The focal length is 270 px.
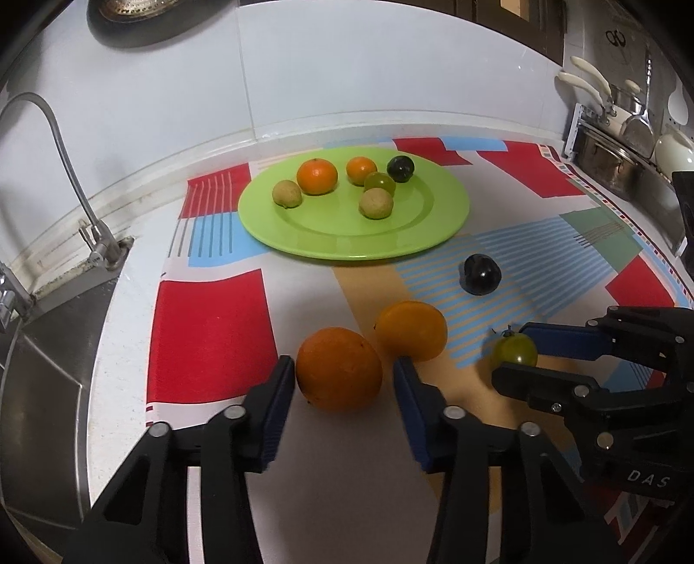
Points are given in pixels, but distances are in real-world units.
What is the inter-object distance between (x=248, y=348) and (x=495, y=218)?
0.244 m

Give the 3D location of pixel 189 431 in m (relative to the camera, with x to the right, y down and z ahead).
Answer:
(-0.048, 0.043, 0.065)

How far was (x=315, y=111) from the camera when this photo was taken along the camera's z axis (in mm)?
294

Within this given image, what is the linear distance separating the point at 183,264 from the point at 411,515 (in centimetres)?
22.4

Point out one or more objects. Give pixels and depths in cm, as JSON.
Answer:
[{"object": "green plate", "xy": [347, 247], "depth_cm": 17.8}, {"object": "patterned cloth", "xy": [213, 339], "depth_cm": 14.8}, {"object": "small mandarin", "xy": [361, 169], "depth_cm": 24.1}, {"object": "plated dark fruit", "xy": [400, 168], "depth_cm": 24.7}, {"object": "plated green tomato", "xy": [380, 182], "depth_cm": 22.1}, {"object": "large mandarin", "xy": [317, 176], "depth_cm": 23.2}]

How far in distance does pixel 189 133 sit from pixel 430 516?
1.391 feet

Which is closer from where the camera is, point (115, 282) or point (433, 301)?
point (433, 301)

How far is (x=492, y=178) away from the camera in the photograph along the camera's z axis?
29.0 centimetres

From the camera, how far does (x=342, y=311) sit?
0.162m

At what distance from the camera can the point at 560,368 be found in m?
0.123

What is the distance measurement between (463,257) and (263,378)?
16.4 centimetres

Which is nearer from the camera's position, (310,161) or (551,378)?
(551,378)

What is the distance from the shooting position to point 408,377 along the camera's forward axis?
97 mm

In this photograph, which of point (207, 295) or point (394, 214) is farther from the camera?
point (394, 214)

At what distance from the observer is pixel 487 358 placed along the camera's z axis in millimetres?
134

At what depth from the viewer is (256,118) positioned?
276 mm

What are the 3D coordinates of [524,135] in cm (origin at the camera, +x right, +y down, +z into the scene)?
(36.8, -32.4, 37.8)

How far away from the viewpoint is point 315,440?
112 mm
